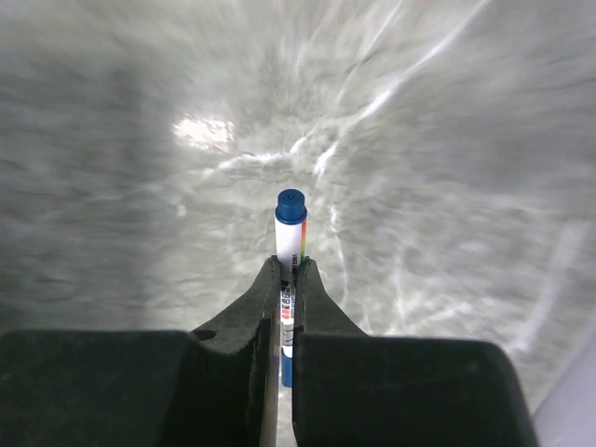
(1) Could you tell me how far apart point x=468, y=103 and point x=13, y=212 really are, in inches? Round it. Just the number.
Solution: 11
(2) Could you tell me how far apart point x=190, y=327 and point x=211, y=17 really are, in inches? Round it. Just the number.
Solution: 8
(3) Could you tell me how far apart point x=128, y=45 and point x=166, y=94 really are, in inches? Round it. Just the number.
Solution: 1
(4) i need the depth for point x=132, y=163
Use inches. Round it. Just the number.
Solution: 8
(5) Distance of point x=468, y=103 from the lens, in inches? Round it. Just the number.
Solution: 7
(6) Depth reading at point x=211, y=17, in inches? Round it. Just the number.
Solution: 6
